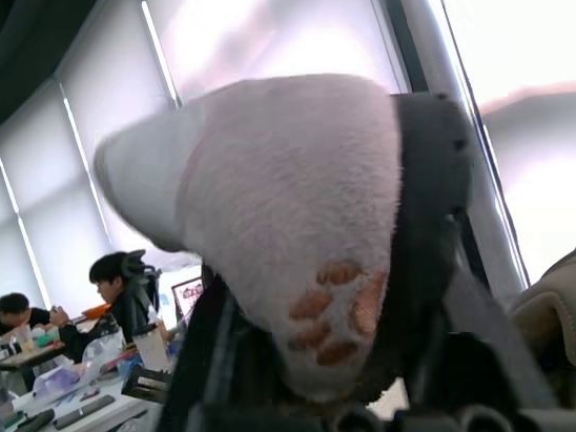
How much deeper does the surface at (573,310) sit in the image than the surface at (292,376) in cm? Tell me briefly.
The surface at (573,310) is 9.3 centimetres farther back.
When you look at this photo, can you tell me which of the two, the surface at (221,250) or the surface at (135,225), is positioned farther away from the camera that took it? Tell me briefly.
The farther one is the surface at (135,225).
Distance from the surface at (573,310) to the surface at (135,225) in cm? Tell me briefly.
Roughly 16.7 centimetres.
What is the direct line distance between the surface at (388,114) and the surface at (221,250) in cm? Tell me briefly.
3.3 centimetres or so.
Determine the distance from the surface at (292,376) to the surface at (461,118). Use cm. Tell me briefly.
About 5.0 centimetres, straight-line.
